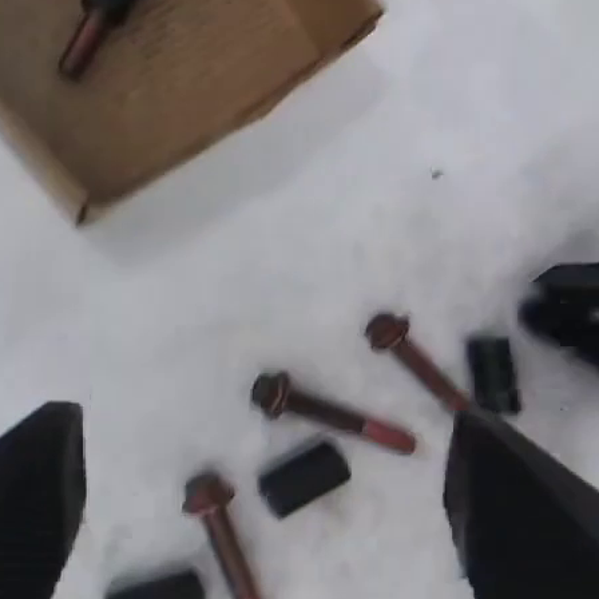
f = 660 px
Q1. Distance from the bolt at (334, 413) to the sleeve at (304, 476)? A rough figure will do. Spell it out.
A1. One inch.

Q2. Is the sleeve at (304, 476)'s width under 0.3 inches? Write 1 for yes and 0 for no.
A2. 0

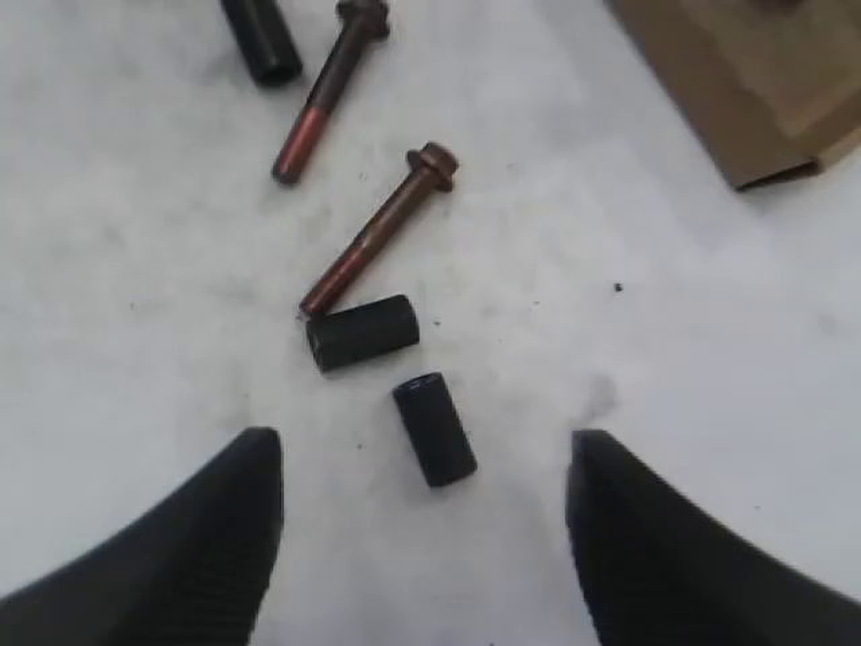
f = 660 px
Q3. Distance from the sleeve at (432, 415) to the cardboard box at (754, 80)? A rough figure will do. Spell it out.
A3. Eight inches.

